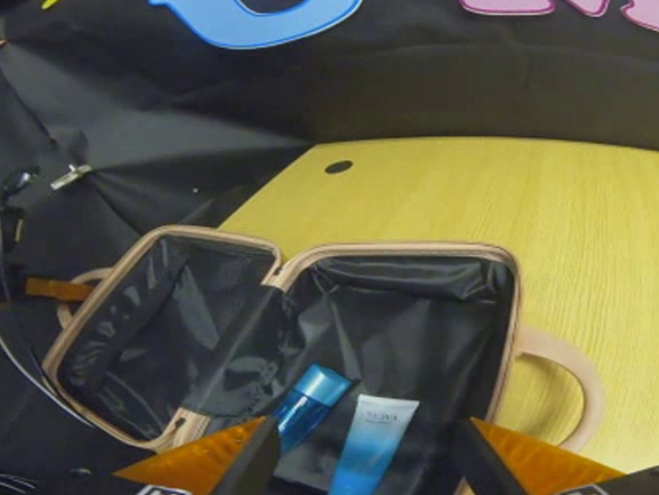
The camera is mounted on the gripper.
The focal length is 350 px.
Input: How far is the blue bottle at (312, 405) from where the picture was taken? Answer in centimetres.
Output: roughly 27.8 cm
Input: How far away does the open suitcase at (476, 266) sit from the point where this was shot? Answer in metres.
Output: roughly 0.294 m
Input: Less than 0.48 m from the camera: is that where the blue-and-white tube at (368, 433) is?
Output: yep
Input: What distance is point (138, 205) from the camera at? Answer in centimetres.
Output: roughly 68.6 cm
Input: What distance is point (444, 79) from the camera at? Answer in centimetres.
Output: roughly 47.7 cm
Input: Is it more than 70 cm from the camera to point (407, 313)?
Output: nope
